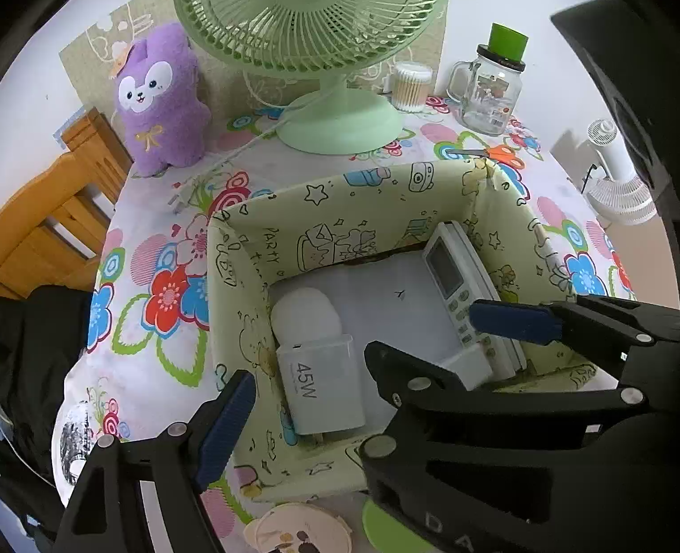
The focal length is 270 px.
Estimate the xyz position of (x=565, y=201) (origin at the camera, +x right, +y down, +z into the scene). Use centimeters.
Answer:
(33.0, -12.1, 29.0)

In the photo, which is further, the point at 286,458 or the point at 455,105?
the point at 455,105

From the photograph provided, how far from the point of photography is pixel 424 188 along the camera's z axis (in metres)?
0.17

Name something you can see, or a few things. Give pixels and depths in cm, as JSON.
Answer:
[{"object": "rounded white case", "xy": [305, 313], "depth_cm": 19.4}, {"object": "grey screen", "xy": [456, 275], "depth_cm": 18.8}, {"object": "flowered tablecloth", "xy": [153, 302], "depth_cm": 23.3}]

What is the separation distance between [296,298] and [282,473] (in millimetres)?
123

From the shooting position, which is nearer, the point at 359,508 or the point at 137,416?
the point at 359,508

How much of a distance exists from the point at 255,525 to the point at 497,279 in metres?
0.27

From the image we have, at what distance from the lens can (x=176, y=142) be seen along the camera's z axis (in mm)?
291

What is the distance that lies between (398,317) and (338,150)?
22.0cm

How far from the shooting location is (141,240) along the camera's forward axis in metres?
0.27

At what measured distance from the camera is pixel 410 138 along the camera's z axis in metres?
0.34

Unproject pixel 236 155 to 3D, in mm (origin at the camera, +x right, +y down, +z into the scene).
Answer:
(-140, -168, 329)

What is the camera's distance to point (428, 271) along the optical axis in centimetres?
22.9

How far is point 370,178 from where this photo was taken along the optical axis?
0.16 meters

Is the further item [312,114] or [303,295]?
[312,114]

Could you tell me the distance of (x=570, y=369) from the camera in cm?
11.0

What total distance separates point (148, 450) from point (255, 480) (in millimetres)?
51

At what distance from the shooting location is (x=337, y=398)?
0.499ft
